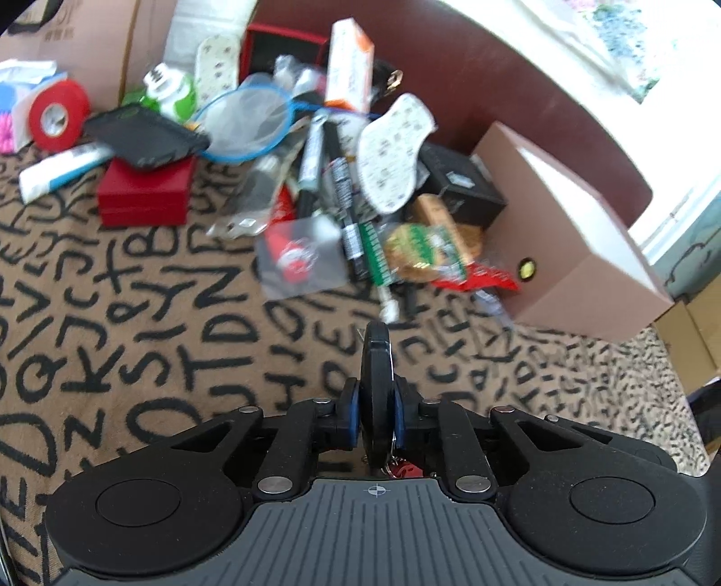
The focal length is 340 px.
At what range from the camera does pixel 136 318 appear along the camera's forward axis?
0.163 m

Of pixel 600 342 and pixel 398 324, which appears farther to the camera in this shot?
pixel 600 342

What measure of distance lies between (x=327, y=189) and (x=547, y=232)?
0.727 ft

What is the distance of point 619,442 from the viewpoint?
0.446ft

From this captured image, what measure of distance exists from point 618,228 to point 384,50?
0.494 meters

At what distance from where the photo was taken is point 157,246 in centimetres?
19.9

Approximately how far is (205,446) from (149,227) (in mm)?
199

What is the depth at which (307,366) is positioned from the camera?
0.198 metres

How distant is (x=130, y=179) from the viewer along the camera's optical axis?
0.178 m

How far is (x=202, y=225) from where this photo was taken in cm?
22.7

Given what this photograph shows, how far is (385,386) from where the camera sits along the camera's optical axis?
0.121 metres

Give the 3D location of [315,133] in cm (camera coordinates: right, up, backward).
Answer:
(-5.2, 15.4, -27.0)

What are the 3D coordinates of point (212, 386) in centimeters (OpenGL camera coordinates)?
(-8.7, -4.3, -16.2)

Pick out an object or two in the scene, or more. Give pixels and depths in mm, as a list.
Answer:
- letter-print cloth [135,316]: 163 mm
- box [563,235]: 287 mm

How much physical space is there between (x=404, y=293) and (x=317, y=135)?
0.159m

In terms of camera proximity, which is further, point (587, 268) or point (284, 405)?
point (587, 268)

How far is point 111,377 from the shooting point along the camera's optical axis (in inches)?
5.34

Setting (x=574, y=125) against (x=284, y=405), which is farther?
(x=574, y=125)
